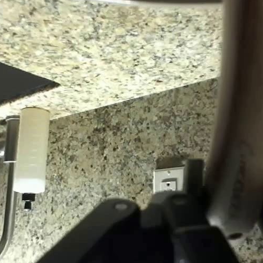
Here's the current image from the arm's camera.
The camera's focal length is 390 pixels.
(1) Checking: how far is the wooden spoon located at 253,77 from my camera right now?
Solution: That's 12.9 centimetres.
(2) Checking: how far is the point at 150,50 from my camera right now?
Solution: That's 56.5 centimetres.
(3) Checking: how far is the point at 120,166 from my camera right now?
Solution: That's 75.6 centimetres.
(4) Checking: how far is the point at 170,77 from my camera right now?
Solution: That's 65.8 centimetres.
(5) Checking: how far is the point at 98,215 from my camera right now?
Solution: That's 11.7 centimetres.
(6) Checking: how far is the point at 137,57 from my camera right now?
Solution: That's 59.0 centimetres.
